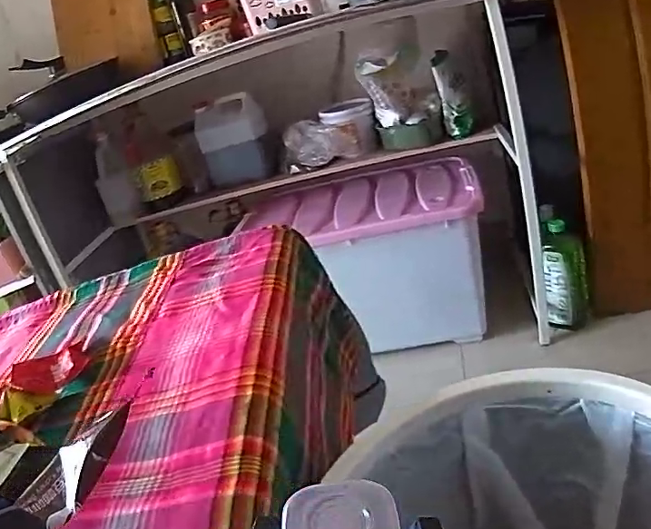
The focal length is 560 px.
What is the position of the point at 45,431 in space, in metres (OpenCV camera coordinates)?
(-0.199, 0.108, 0.347)

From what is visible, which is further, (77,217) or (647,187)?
(77,217)

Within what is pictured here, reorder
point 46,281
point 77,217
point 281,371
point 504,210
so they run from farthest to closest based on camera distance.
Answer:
point 504,210 > point 77,217 > point 46,281 > point 281,371

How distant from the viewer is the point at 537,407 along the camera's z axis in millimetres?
320

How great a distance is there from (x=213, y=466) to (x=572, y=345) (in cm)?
98.2

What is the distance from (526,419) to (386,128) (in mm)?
993

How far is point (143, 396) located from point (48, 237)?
970mm

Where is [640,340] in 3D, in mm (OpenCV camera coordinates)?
(647, 127, 1016)

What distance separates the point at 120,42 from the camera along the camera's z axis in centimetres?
128.8

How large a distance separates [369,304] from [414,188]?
274 mm

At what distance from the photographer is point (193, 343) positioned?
0.39 m

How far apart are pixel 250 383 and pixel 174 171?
1127 mm

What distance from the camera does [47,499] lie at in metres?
0.14

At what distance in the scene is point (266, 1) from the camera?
3.435 feet

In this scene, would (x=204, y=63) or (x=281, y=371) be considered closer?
(x=281, y=371)

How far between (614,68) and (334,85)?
68.3 centimetres

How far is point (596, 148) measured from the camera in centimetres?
97.7

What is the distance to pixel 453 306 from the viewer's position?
112.2 cm

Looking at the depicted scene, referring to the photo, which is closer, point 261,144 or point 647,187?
point 647,187

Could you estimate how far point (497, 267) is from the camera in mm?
1398

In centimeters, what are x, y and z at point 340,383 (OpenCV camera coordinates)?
(1.4, 11.1, 51.4)

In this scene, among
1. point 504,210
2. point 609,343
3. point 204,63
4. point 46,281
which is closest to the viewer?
point 204,63

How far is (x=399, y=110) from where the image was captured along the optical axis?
1197mm
